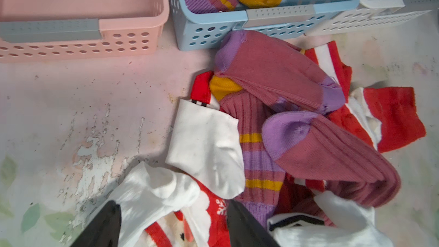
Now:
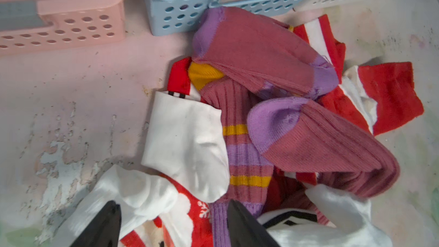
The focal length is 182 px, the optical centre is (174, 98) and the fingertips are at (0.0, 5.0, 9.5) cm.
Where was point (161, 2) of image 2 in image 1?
[194, 24]
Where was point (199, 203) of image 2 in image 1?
[216, 201]
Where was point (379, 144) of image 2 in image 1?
[382, 158]
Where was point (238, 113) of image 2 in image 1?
[253, 123]
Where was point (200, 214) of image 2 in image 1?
[217, 211]
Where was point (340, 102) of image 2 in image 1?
[347, 120]
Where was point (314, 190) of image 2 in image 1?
[322, 195]
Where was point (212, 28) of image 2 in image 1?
[235, 47]
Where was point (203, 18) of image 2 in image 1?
[226, 38]
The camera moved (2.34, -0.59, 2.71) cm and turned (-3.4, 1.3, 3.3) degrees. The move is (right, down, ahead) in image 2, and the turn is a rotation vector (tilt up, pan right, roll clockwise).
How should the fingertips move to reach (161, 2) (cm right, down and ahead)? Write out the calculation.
Same point in image 1: (194, 24)
Lens distortion: small
Corrected for the turn = (194, 24) rotated by (3.4, -1.3, -3.3) degrees = (186, 10)
Shift in x = 186 - 161 = 25 px
Pixels from centre = 186 - 174 = 12 px
Depth = (focal length * move right - pixels from centre * move ahead) / shift = (182 * 2.34 - 12 * 2.71) / 25 = (425.88 - 32.52) / 25 = 393.36 / 25 = 15.7 cm
Right of the camera: about -1.2 cm
Down from the camera: about -7.8 cm
Offset = (right, down, depth) - fingertips = (-1.2, -7.8, 15.7) - (0.0, 5.0, 9.5) = (-1.2, -12.8, 6.2) cm
Would closing now pinch that exact spot? no
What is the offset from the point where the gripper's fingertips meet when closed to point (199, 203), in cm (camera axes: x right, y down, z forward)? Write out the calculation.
Same point in image 1: (216, 201)
Lens distortion: small
Corrected for the turn = (216, 201) rotated by (3.4, -1.3, -3.3) degrees = (216, 184)
Shift in y = 184 - 203 = -19 px
Pixels from centre = 184 - 98 = 86 px
Depth = (focal length * move down - pixels from centre * move ahead) / shift = (182 * (-0.59) - 86 * 2.71) / (-19) = (-107.38 - 233.06) / (-19) = -340.44 / (-19) = 17.9 cm
Right of the camera: about 2.4 cm
Down from the camera: about 9.7 cm
Offset = (right, down, depth) - fingertips = (2.4, 9.7, 17.9) - (0.0, 5.0, 9.5) = (2.4, 4.7, 8.4) cm
Would closing now pinch that exact spot? no
